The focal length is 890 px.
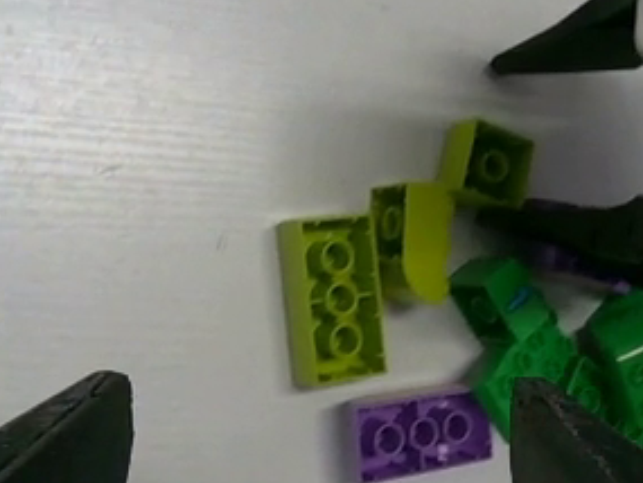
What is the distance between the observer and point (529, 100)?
40.5 cm

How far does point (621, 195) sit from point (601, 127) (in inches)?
1.35

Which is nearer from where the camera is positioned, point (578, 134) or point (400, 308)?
point (400, 308)

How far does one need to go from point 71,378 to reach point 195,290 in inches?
2.18

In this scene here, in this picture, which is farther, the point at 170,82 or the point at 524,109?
the point at 524,109

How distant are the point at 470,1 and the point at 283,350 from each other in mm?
174

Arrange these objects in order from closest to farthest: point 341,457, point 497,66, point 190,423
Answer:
point 190,423
point 341,457
point 497,66

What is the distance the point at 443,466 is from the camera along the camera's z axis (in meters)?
0.355

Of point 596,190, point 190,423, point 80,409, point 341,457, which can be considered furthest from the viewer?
point 596,190

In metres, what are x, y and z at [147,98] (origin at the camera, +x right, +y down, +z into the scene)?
(-0.064, -0.052, 0.332)

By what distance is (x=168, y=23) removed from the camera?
0.337 m

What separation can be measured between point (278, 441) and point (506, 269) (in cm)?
11.5

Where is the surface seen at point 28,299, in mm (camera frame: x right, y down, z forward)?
(-102, 20, 312)

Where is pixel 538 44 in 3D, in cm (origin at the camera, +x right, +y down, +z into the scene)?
(8.9, -8.1, 36.6)

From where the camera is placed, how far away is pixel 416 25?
0.382m

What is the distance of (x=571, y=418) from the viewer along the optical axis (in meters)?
0.117

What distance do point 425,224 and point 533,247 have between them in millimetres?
80

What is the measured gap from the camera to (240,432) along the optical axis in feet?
1.124

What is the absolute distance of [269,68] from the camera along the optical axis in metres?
0.353

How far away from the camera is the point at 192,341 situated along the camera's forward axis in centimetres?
33.6

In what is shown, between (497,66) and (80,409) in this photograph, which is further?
(497,66)

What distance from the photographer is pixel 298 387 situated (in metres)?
0.353

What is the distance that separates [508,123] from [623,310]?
0.102 meters
